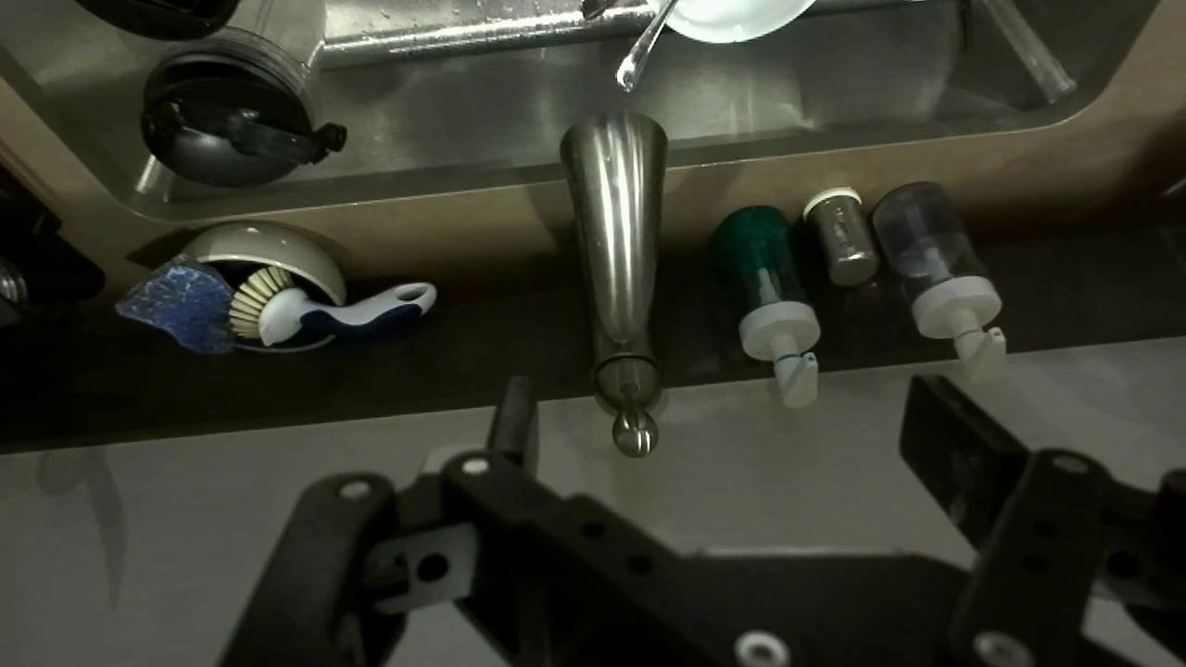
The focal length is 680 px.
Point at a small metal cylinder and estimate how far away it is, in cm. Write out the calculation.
Pixel: (834, 214)
Edges: (825, 191), (864, 282)
Apparent span = sqrt((864 - 825)^2 + (282 - 191)^2) = 99 px
True span: about 8.1 cm
Distance from the camera = focal length * true span / apparent span = 680 * 8.1 / 99 = 55.6 cm
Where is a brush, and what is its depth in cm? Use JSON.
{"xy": [273, 308], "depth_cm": 53.2}
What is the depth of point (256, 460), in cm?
58.0
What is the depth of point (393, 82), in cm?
61.5
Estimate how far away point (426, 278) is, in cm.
60.3
